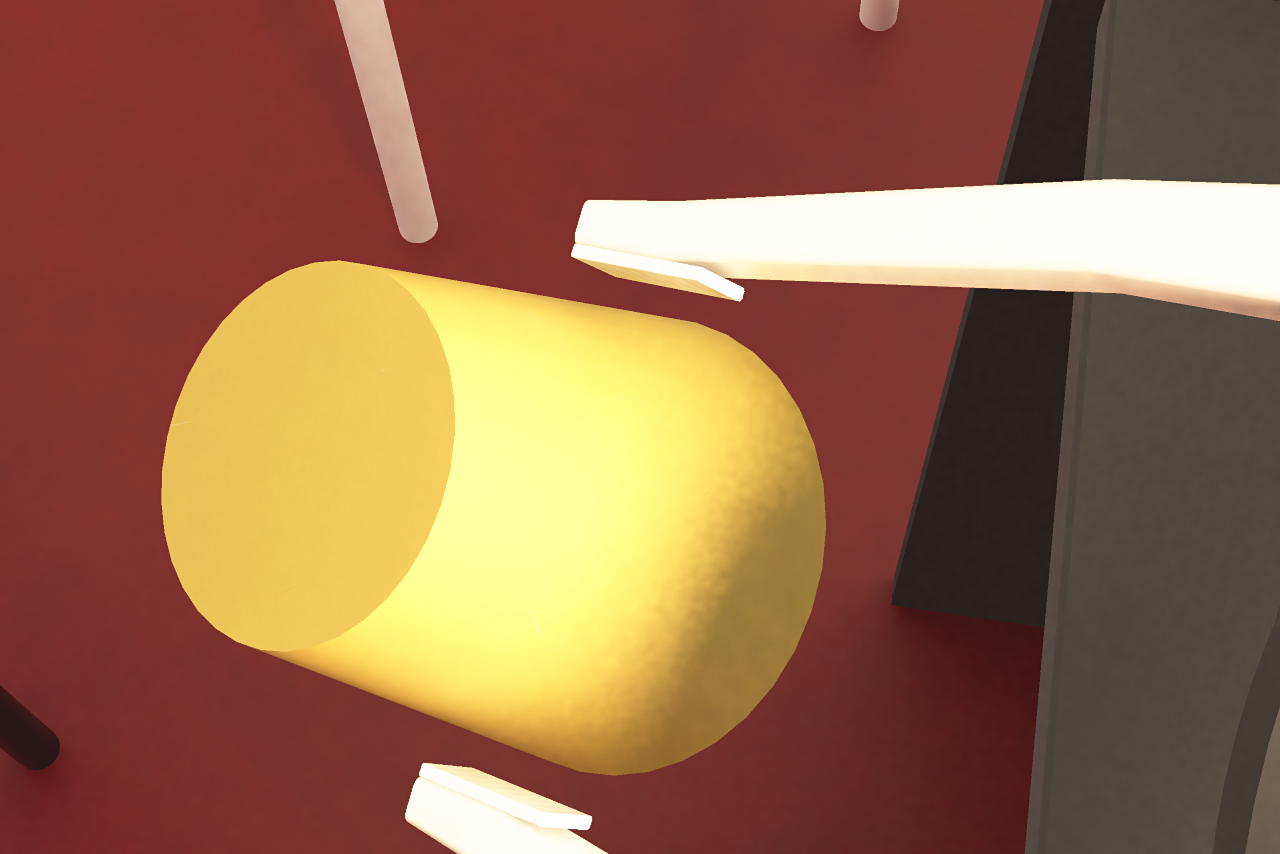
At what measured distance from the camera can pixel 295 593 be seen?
0.864 ft

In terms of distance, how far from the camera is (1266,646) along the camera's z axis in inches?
7.88

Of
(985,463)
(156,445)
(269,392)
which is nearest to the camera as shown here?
(269,392)

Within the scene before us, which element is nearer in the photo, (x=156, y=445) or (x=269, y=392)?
(x=269, y=392)

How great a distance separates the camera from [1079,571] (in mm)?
530

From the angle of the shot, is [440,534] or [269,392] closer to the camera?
[440,534]

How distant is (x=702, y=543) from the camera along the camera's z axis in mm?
287

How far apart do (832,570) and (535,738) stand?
1.02 m

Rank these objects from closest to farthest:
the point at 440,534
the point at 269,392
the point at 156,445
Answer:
the point at 440,534 < the point at 269,392 < the point at 156,445

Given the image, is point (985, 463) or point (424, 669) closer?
point (424, 669)

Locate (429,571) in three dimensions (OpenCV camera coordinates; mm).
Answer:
(-27, 19, 255)

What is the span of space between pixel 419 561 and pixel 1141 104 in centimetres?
39.6

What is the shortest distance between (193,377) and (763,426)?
3.37 inches

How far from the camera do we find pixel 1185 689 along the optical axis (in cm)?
51.6

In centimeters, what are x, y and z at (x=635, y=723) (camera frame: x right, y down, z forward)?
(-0.1, 4.5, 29.9)

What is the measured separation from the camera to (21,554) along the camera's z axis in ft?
4.36

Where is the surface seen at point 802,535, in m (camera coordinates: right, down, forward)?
(0.025, 0.017, 0.304)

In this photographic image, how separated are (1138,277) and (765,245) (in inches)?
2.11

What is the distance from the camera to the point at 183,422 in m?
0.28

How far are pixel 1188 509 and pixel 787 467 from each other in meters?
0.26

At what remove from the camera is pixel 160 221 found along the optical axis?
1.43 m

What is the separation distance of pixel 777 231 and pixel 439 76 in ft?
4.06

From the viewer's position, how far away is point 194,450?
280mm
